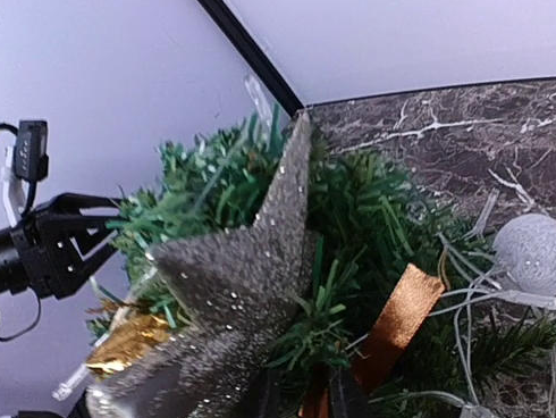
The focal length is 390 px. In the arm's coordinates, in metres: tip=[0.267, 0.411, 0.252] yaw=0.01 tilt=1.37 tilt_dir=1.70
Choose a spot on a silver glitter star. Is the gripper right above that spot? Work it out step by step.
Silver glitter star: at (234, 281)
Going straight down, the gripper lands at: (311, 391)
Error right in the image ≈ 0.001 m
Error up in the image ≈ 0.014 m
Image right, in the arm's axes = (cos(yaw), sin(yaw)) = (cos(0.01), sin(0.01)) = (1.000, 0.010)
Image up, in the arm's axes = (-sin(yaw), cos(yaw)) = (-0.010, 1.000)
Move = error right × image right + error up × image up = 0.001 × (1.000, 0.010) + 0.014 × (-0.010, 1.000) = (0.001, 0.014) m
Goal = tip + move = (0.267, 0.411) + (0.001, 0.014) = (0.268, 0.425) m
Length of the move = √(0.001² + 0.014²) = 0.014 m
Lined up (within 0.02 m)? 0.014 < 0.02, so yes
